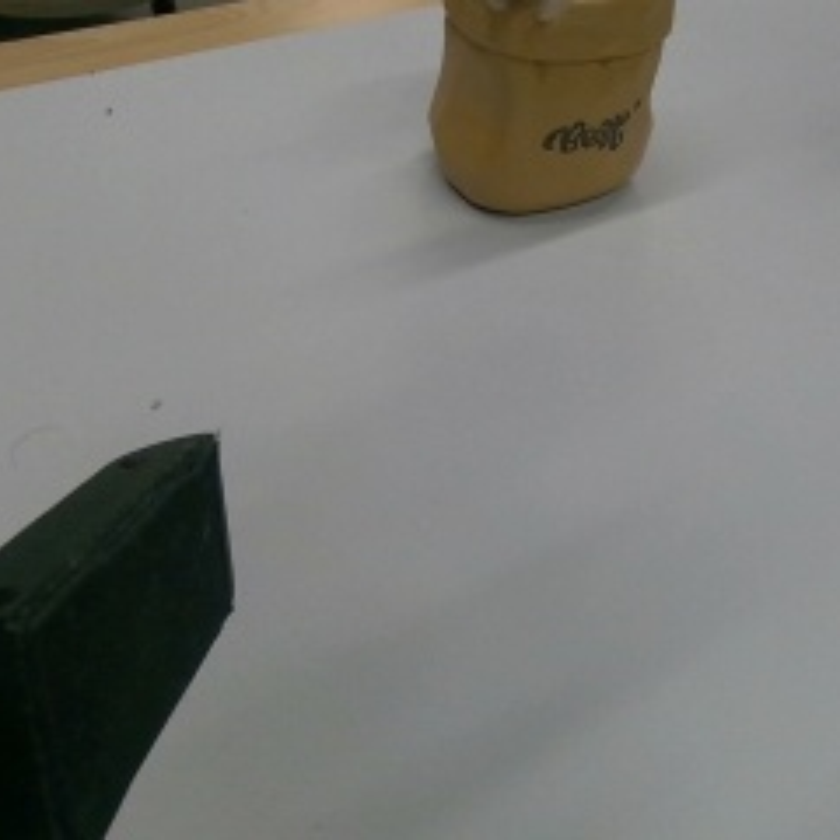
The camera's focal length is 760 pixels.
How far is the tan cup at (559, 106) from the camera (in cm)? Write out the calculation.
Actual span ≈ 7.8 cm
Edge pixels: (432, 106), (649, 106)
Span in pixels = 649 - 432 = 217 px
Depth = focal length × actual span / span in pixels = 760 × 7.8 / 217 = 27.3 cm
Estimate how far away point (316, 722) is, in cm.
16.7
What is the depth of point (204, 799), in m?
0.156
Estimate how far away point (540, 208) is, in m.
0.284
